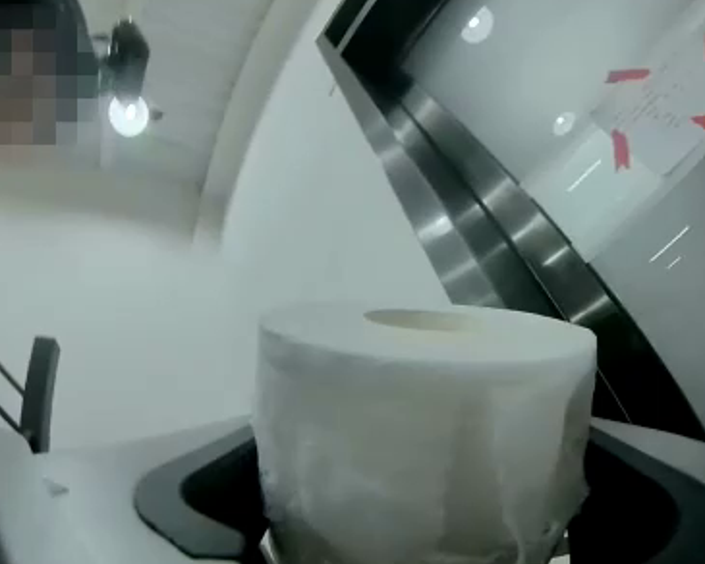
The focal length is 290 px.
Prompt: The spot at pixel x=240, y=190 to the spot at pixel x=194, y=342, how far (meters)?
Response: 1.85 m or so.

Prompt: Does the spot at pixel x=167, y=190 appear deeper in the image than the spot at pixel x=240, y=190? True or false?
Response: true

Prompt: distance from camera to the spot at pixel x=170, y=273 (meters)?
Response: It's about 3.89 m away.

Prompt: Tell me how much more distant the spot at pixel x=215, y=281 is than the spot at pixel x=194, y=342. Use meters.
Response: The spot at pixel x=215, y=281 is farther by 0.57 m.

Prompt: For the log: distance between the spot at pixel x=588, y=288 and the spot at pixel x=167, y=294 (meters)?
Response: The distance is about 4.32 m.

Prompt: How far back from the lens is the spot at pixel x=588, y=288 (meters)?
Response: The camera is 0.43 m from the spot at pixel x=588, y=288.

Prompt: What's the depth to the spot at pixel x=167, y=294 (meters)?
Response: Around 3.67 m.

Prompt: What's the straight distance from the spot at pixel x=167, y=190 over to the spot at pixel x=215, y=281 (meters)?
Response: Looks like 2.10 m.

